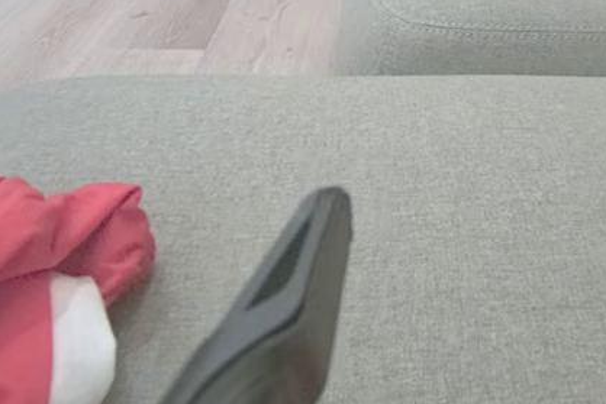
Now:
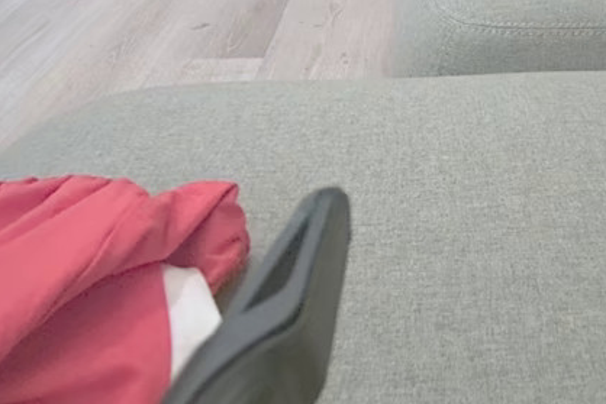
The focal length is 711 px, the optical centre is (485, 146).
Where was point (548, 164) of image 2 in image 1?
[481, 171]
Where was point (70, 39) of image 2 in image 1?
[0, 24]
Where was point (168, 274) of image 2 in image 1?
[57, 283]
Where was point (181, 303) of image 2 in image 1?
[68, 316]
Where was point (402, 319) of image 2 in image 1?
hidden
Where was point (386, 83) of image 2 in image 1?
[319, 81]
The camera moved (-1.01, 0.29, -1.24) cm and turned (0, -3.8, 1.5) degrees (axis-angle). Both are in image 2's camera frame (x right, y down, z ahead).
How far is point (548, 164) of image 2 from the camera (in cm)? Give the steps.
In image 1: (481, 171)
Lens distortion: small
Without the rotation = (481, 171) rotated by (0, 3.8, -1.5) degrees = (529, 171)
Shift in x = 529 - 548 = -19 px
Pixels from centre = 529 - 485 = 44 px
Depth = (focal length · move right - pixels from centre · move ahead) / shift = (711 · (-1.01) - 44 · (-1.24)) / (-19) = (-718.11 - (-54.56)) / (-19) = -663.55 / (-19) = 34.9 cm
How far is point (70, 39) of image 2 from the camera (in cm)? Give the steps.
In image 1: (0, 24)
Lens distortion: too large to triangulate
Depth by eye ≈ 133.0 cm
